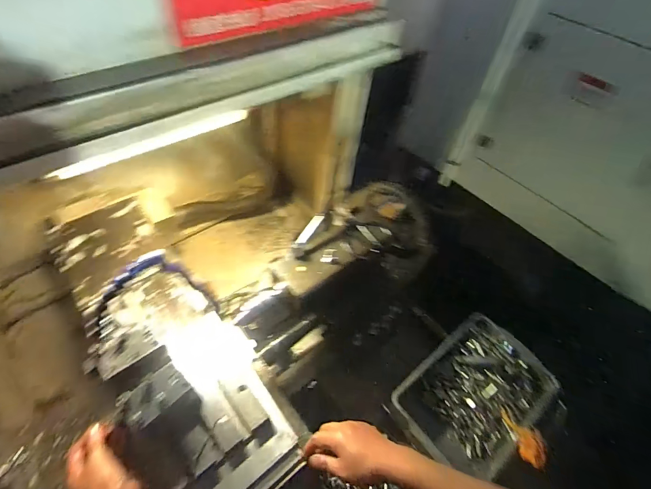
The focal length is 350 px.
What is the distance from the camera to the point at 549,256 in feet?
4.251

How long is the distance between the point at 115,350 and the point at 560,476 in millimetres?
857

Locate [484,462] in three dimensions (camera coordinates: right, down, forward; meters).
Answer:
(0.335, 0.461, 0.732)

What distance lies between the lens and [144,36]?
1.518 feet

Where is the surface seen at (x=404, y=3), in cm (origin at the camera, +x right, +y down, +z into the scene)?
(34.3, -104.9, 151.1)

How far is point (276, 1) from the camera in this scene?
539 millimetres

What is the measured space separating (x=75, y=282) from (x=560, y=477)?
1.085 meters

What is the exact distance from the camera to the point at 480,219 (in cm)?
148.8

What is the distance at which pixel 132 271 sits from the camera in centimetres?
45.3

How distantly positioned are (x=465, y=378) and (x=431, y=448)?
0.657 ft

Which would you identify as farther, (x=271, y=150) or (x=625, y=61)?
(x=271, y=150)

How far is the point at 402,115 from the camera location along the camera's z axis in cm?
161.8

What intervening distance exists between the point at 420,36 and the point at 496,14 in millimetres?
402

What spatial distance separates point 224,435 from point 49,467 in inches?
13.31

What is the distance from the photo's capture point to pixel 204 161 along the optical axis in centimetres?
121.3

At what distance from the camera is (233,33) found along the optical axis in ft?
1.721

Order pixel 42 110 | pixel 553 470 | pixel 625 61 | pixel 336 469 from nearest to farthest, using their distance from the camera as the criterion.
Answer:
1. pixel 42 110
2. pixel 336 469
3. pixel 553 470
4. pixel 625 61

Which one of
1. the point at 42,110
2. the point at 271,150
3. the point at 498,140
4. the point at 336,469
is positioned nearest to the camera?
the point at 42,110

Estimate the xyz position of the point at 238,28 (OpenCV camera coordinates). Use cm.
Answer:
(-13.2, -32.7, 52.4)

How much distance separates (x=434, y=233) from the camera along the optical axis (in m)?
1.734

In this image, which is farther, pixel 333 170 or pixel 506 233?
pixel 506 233

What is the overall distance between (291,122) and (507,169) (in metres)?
0.987

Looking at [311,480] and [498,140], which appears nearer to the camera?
[311,480]
